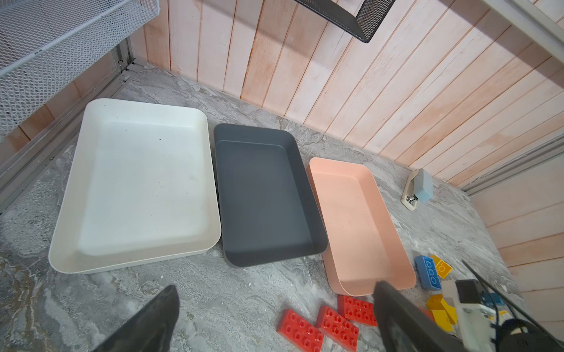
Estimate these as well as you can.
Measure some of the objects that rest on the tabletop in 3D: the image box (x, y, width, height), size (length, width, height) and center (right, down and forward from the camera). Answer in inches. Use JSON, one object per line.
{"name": "white plastic tray", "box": [49, 99, 172, 174], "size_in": [10.3, 7.4, 1.4], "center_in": [-8.4, -0.2, 12.6]}

